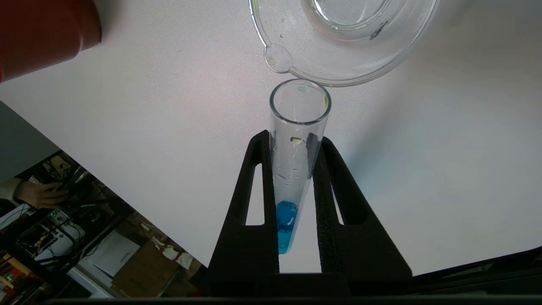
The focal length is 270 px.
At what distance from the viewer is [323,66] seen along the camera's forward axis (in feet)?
0.50

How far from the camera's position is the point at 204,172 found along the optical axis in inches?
12.19

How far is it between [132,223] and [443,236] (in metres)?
2.65

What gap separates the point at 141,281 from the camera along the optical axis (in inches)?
79.99

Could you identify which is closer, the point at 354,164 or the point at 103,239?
the point at 354,164

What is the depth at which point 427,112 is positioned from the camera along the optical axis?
177 millimetres

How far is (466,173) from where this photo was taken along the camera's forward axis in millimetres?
188

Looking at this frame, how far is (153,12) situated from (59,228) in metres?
2.69

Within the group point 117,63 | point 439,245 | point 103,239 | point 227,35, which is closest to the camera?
point 227,35

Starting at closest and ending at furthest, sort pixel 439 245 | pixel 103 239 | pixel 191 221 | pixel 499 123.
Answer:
pixel 499 123, pixel 439 245, pixel 191 221, pixel 103 239

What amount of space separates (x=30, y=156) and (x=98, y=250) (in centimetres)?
186.6

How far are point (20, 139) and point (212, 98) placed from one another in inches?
26.39

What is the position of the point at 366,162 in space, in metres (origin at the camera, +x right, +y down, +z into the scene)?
(0.078, 0.010, 0.216)

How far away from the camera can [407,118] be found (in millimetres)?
184

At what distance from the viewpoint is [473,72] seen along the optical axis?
0.507 feet

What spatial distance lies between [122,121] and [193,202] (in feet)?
0.43

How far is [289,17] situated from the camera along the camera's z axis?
0.18m

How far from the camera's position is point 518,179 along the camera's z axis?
0.576ft

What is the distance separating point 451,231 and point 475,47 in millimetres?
144

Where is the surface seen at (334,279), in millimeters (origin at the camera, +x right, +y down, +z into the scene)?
(15, 30, 62)

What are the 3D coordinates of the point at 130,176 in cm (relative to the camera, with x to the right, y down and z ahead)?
(-19.5, 3.6, 38.6)

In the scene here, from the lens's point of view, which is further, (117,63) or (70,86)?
(70,86)
